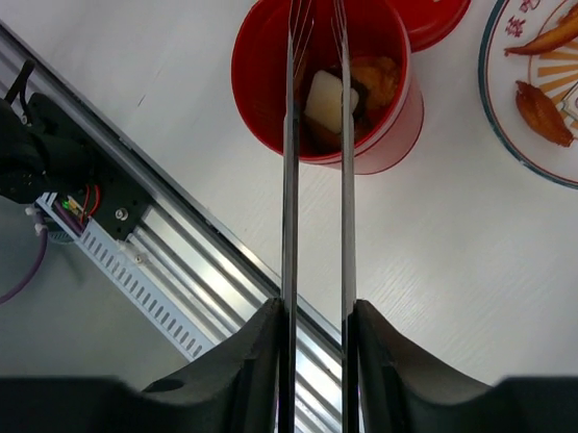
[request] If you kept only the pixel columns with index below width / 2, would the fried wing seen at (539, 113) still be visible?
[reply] No.
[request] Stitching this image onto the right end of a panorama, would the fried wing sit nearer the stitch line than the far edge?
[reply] No.
